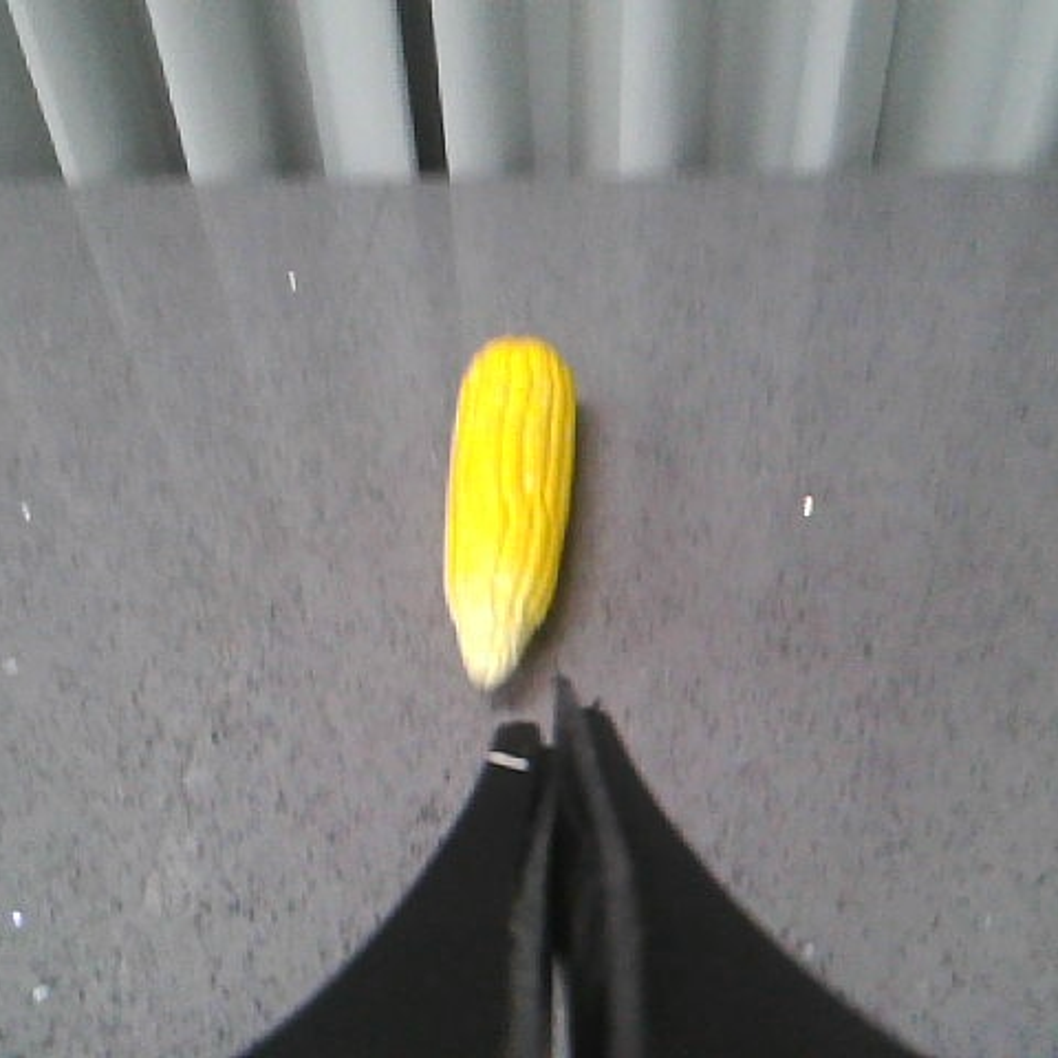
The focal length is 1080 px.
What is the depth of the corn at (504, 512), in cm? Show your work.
Real span: about 4.6 cm
Edge pixels: (446, 508), (567, 518)
Span in pixels = sqrt((567 - 446)^2 + (518 - 508)^2) = 121 px
Depth = focal length * real span / span in pixels = 1080 * 4.6 / 121 = 41.1 cm
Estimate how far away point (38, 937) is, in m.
0.326
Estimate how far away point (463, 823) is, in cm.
9.0
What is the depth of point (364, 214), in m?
0.675
